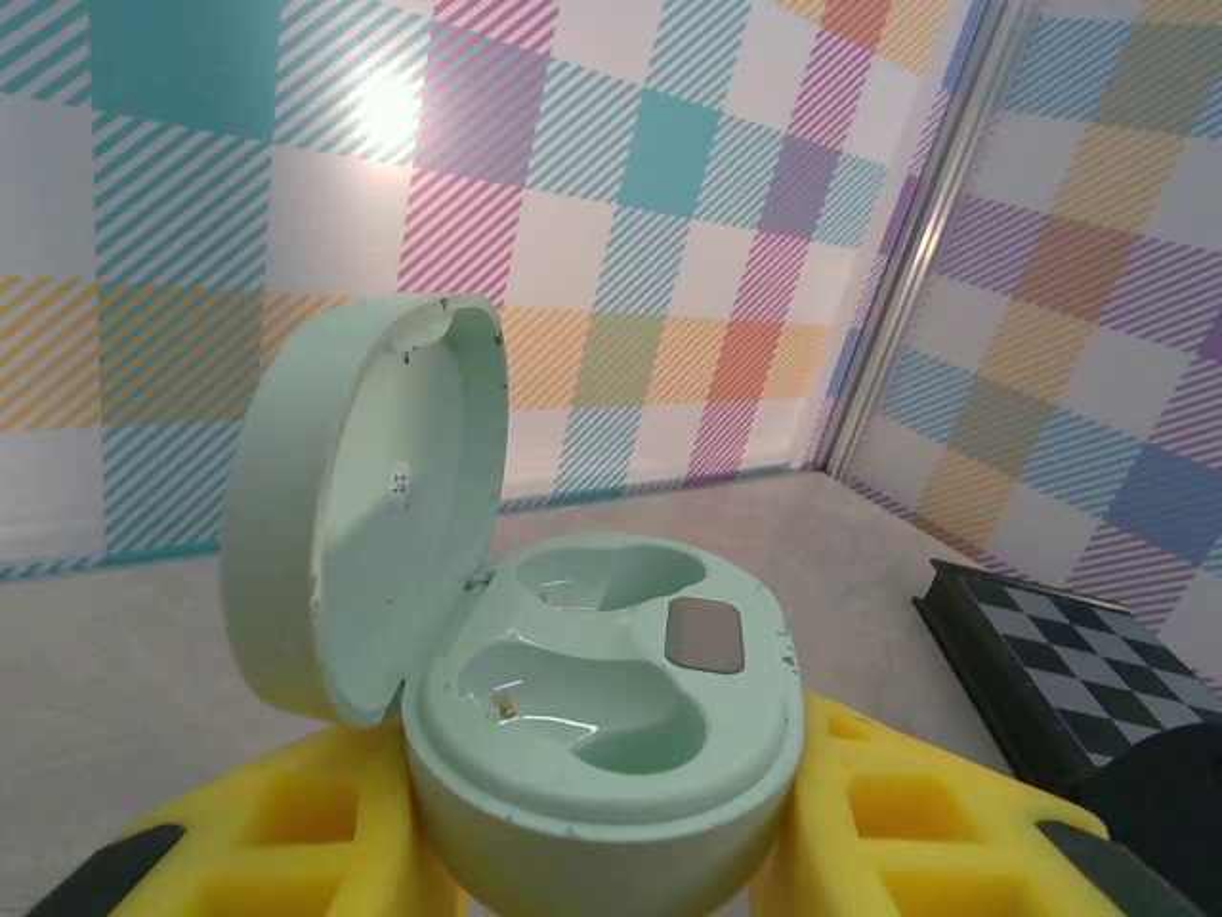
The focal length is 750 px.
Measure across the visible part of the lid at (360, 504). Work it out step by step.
Physical size: about 3.9 cm
Endpoints: (314, 714), (407, 295)
Apparent size = sqrt((407 - 314)^2 + (714 - 295)^2) = 429 px
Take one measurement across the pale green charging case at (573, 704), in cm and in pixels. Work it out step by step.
Physical size: about 5.9 cm
Endpoints: (262, 382), (743, 881)
Apparent size = sqrt((743 - 262)^2 + (881 - 382)^2) = 693 px
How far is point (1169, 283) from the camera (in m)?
0.69
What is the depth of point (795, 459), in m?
0.93
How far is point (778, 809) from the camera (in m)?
0.07
